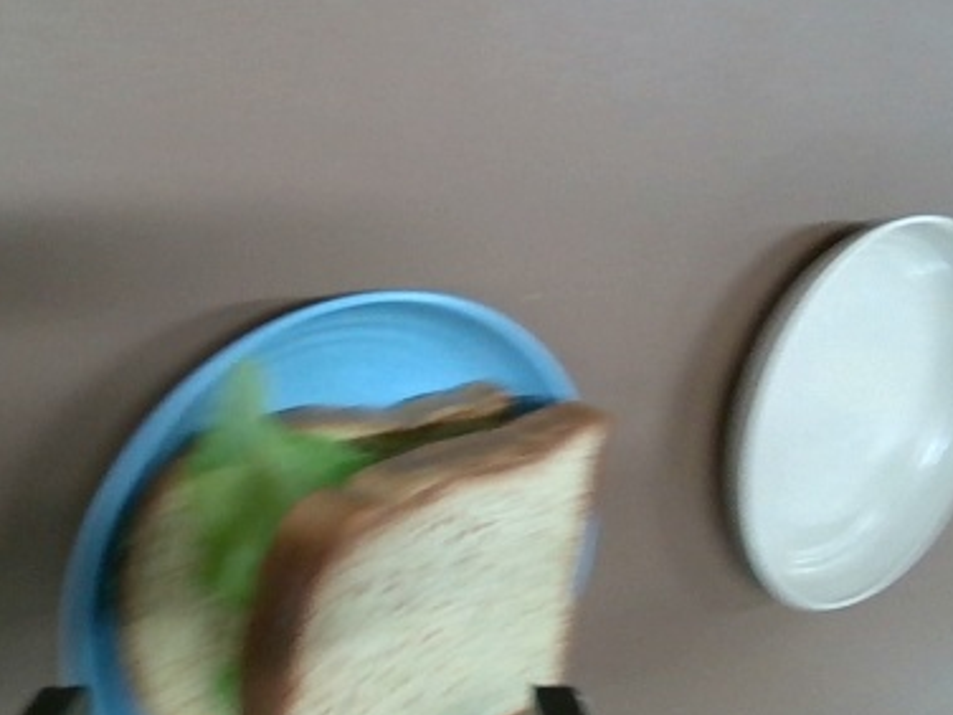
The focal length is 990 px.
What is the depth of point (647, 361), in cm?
42.0
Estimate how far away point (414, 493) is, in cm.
27.0
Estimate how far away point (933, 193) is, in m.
0.501
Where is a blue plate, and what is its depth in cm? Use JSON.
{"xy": [376, 348], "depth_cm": 34.0}
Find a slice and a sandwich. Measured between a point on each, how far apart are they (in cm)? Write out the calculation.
Slice: at (416, 597), depth ~ 27.7 cm
Sandwich: at (348, 581), depth ~ 26.3 cm
Gap in the image plane ~ 2.0 cm
Depth gap = 27.7 - 26.3 = 1.4 cm
Distance = sqrt(gap in the image plane**2 + depth gap**2) = sqrt(2.0**2 + 1.4**2) = 2.4 cm
